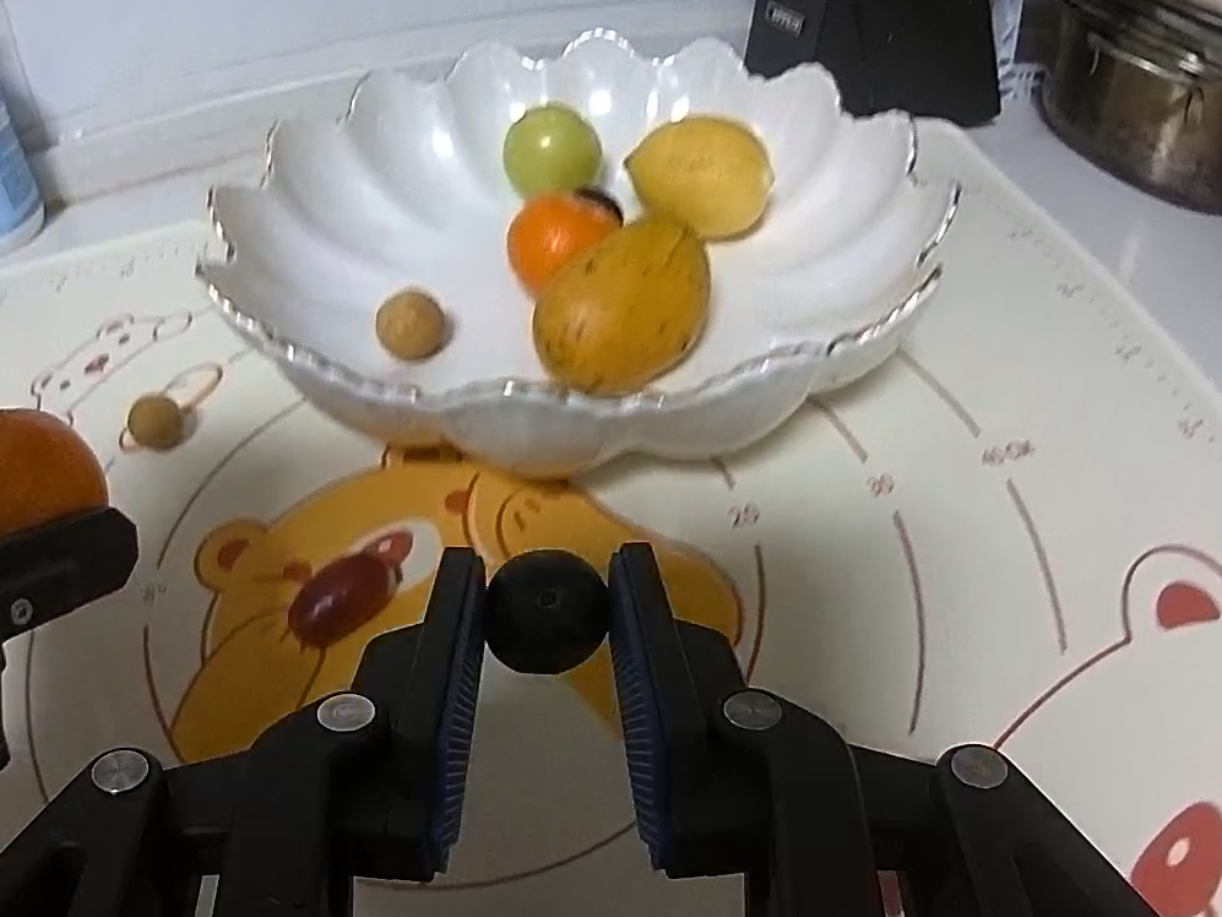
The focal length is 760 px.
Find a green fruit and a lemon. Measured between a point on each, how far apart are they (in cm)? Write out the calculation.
Green fruit: pixel (549, 153), depth ≈ 34.4 cm
Lemon: pixel (700, 169), depth ≈ 30.2 cm
Offset in the image plane ≈ 6.5 cm
Depth offset = 34.4 − 30.2 = 4.2 cm
Total distance = √(offset in the image plane² + depth offset²) = √(6.5² + 4.2²) = 7.7 cm
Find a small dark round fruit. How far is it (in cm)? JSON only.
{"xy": [543, 601], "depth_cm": 11.5}
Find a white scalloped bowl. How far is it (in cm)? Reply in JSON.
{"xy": [394, 197], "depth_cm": 36.1}
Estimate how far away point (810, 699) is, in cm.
18.2
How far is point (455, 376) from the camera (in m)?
0.28
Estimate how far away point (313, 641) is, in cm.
20.1
